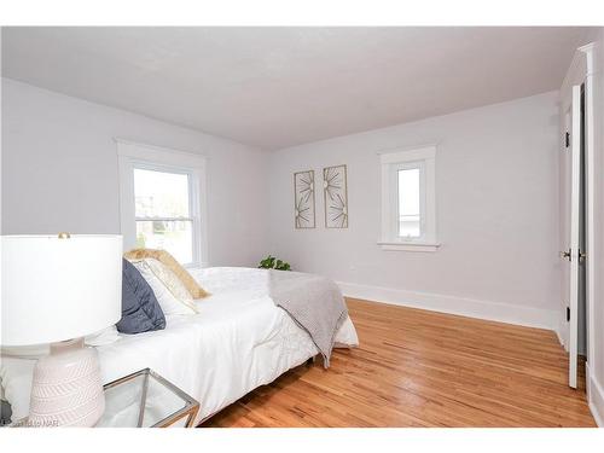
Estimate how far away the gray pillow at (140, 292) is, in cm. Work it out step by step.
Edges: (128, 260), (121, 333)
Actual span ≈ 36.6 cm
Apparent span = √((128 - 121)² + (333 - 260)²) = 73 px
Focal length ≈ 290 px
Distance = focal length × actual span / apparent span = 290 × 36.6 / 73 = 145.4 cm
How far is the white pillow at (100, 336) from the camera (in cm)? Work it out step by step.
Edges: (86, 344), (117, 331)
Actual span ≈ 15.5 cm
Apparent span = √((117 - 86)² + (344 - 331)²) = 34 px
Distance = focal length × actual span / apparent span = 290 × 15.5 / 34 = 132.2 cm
